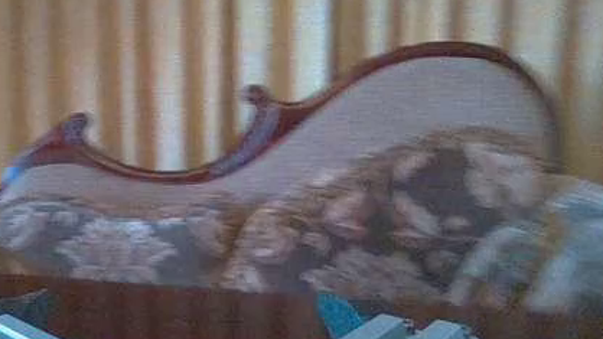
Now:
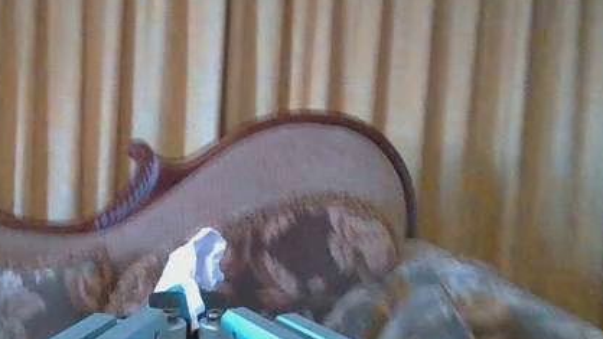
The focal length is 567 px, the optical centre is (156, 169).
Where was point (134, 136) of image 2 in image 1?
[243, 81]
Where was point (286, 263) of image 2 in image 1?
[422, 202]
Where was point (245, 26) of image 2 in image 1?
out of view
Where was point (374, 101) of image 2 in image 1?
[504, 28]
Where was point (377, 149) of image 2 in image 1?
[515, 78]
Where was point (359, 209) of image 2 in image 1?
[500, 143]
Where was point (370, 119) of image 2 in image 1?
[500, 46]
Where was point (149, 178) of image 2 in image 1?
[263, 122]
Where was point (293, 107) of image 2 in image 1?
[411, 41]
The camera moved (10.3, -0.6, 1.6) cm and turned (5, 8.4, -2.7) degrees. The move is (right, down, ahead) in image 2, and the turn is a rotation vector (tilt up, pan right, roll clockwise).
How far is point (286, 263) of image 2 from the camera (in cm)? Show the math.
Match in image 1: (422, 202)
Lens distortion: small
Without the rotation = (422, 202) rotated by (-5, -8.4, 2.7) degrees = (326, 259)
Shift in x = 326 - 286 = 40 px
Pixels from centre = 326 - 156 = 170 px
Depth = (focal length * move right - pixels from centre * move ahead) / shift = (567 * 10.3 - 170 * 1.6) / 40 = (5840.1 - 272) / 40 = 5568.1 / 40 = 139.2 cm
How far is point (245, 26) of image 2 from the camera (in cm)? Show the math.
Match in image 1: out of view, so can't triangulate
Estimated depth ~ 219.2 cm
